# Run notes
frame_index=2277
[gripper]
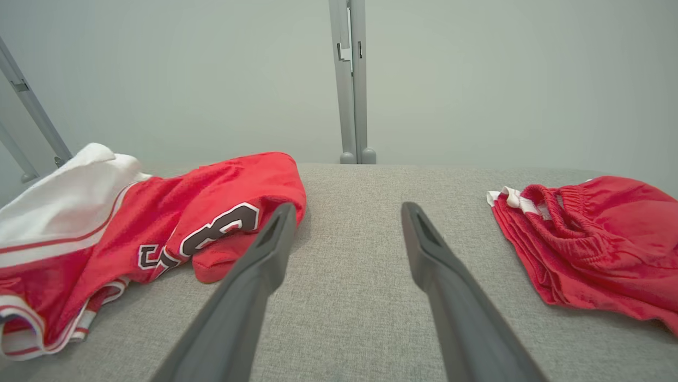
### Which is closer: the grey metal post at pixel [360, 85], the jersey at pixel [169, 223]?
The jersey.

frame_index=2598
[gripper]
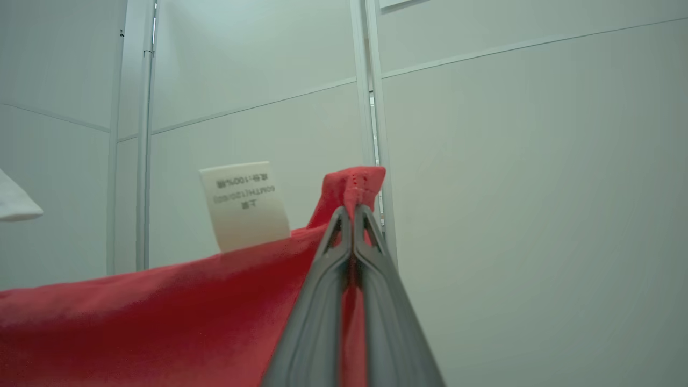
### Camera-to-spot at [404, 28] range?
Around 82.8 centimetres.

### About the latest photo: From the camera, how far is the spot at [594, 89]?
Around 65.5 centimetres.

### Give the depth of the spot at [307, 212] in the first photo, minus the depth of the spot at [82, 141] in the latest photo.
-63.6 centimetres.

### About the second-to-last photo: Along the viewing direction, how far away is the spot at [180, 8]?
Around 57.9 centimetres.

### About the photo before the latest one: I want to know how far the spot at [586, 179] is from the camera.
Around 33.7 centimetres.

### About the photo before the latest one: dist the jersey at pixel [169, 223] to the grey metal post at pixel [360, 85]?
Around 52.0 centimetres.

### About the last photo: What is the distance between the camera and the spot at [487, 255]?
Around 69.2 centimetres.

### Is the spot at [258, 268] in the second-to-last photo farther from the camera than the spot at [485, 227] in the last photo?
No.

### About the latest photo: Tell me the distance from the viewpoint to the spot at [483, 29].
Around 75.4 centimetres.

